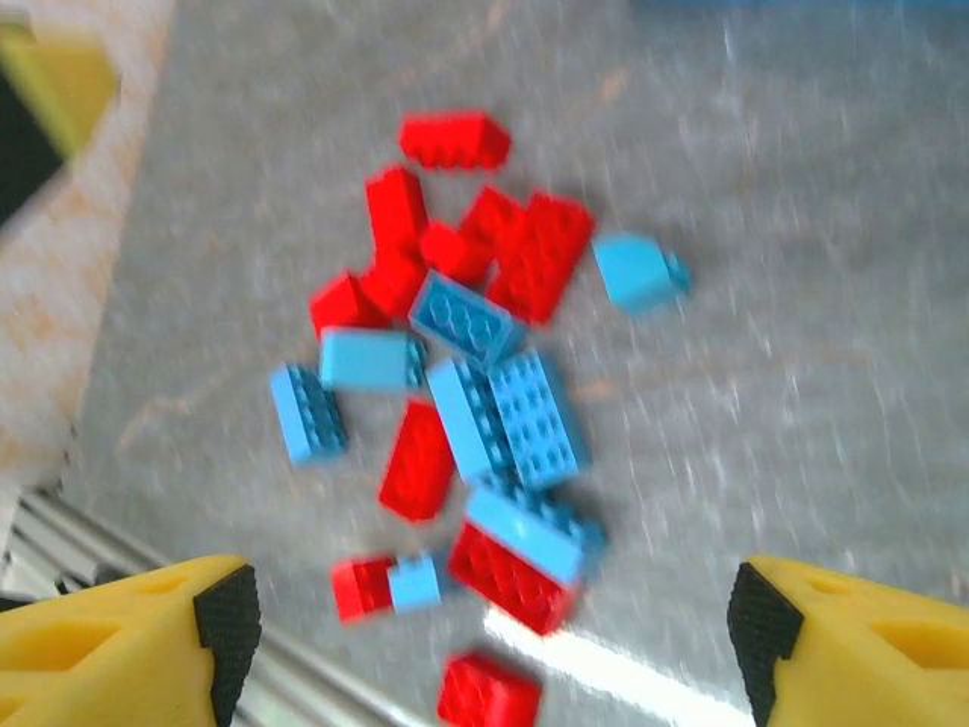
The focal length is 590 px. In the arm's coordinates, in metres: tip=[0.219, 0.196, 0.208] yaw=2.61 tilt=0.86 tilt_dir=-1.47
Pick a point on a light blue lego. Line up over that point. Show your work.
Light blue lego: at (448, 314)
Spot straight below the gripper: (751, 516)
Gap right in the picture: about -0.145 m
Gap up in the picture: about 0.107 m
Picture right, in the arm's axes = (cos(yaw), sin(yaw)) = (cos(2.61), sin(2.61)) = (-0.862, 0.507)
Picture up, in the arm's axes = (-sin(yaw), cos(yaw)) = (-0.507, -0.862)
Move = gap right * picture right + gap up * picture up = -0.145 * (-0.862, 0.507) + 0.107 * (-0.507, -0.862) = (0.071, -0.166) m
Goal = tip + move = (0.219, 0.196) + (0.071, -0.166) = (0.290, 0.030) m
Length of the move = sqrt(0.071^2 + (-0.166)^2) = 0.181 m
Lined up before moving (within 0.02 m)? 0.181 >= 0.02, so no
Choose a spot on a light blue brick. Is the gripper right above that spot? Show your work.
Light blue brick: at (368, 359)
Spot straight below the gripper: (751, 516)
Gap right in the picture: about -0.196 m
Gap up in the picture: about 0.085 m
Picture right, in the arm's axes = (cos(yaw), sin(yaw)) = (cos(2.61), sin(2.61)) = (-0.862, 0.507)
Picture up, in the arm's axes = (-sin(yaw), cos(yaw)) = (-0.507, -0.862)
Move = gap right * picture right + gap up * picture up = -0.196 * (-0.862, 0.507) + 0.085 * (-0.507, -0.862) = (0.126, -0.173) m
Goal = tip + move = (0.219, 0.196) + (0.126, -0.173) = (0.345, 0.023) m
Length of the move = sqrt(0.126^2 + (-0.173)^2) = 0.214 m
Lined up (within 0.02 m)? 0.214 >= 0.02, so no
